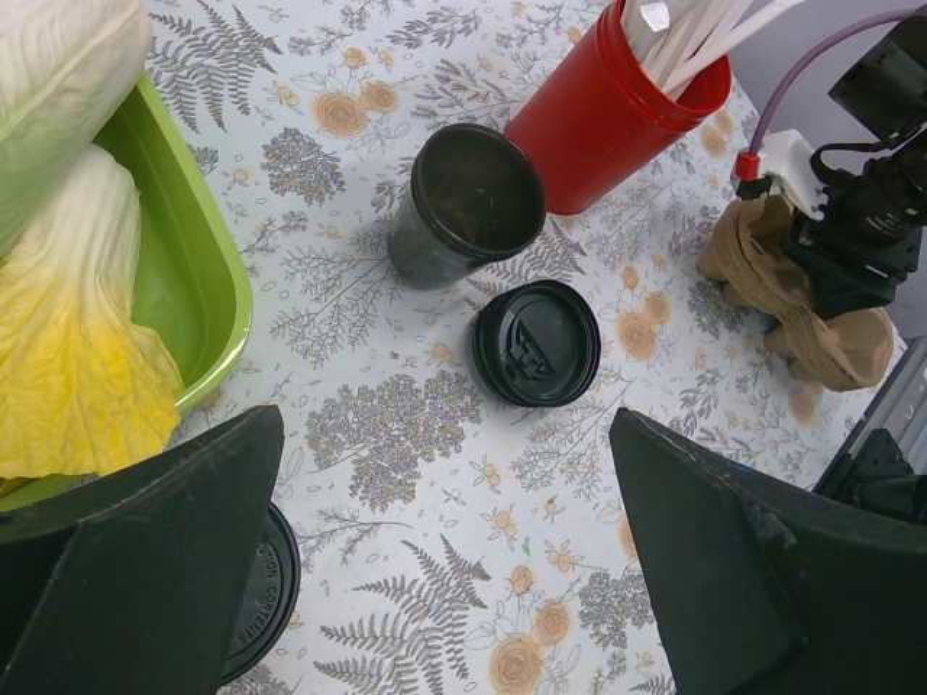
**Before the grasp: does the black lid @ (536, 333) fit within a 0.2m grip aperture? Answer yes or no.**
yes

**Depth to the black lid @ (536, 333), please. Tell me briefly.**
The camera is 0.424m from the black lid @ (536, 333).

